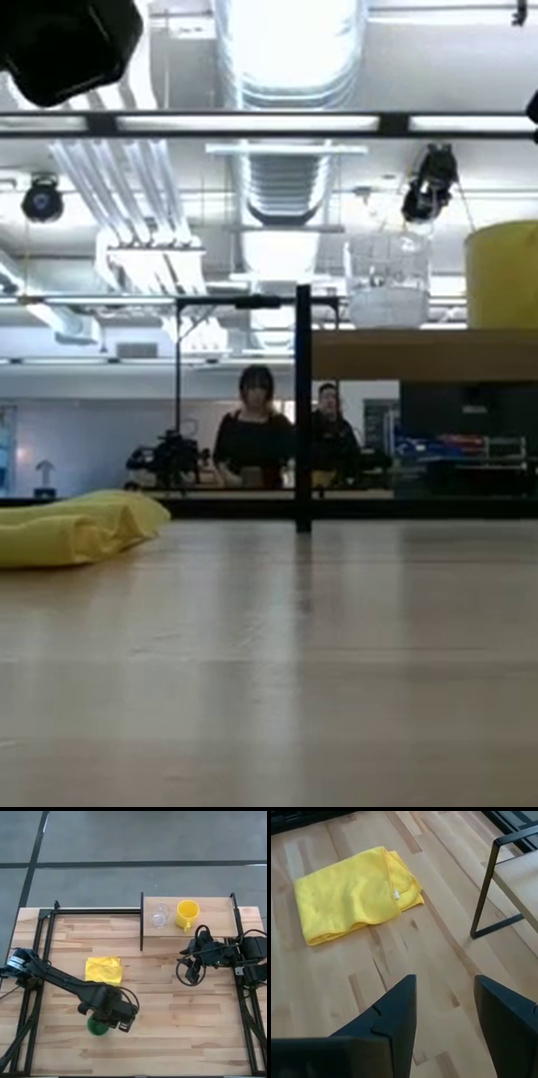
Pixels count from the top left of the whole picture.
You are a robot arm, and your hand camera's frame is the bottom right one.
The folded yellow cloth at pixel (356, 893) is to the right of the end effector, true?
no
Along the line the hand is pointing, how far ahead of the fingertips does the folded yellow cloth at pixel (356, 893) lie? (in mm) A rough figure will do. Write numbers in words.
three hundred thirty-eight millimetres
